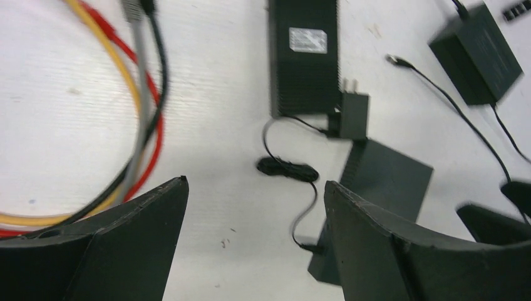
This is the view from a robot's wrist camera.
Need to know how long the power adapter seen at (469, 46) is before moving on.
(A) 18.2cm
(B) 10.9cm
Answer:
(B)
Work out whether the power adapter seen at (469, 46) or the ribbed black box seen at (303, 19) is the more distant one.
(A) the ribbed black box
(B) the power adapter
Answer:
(B)
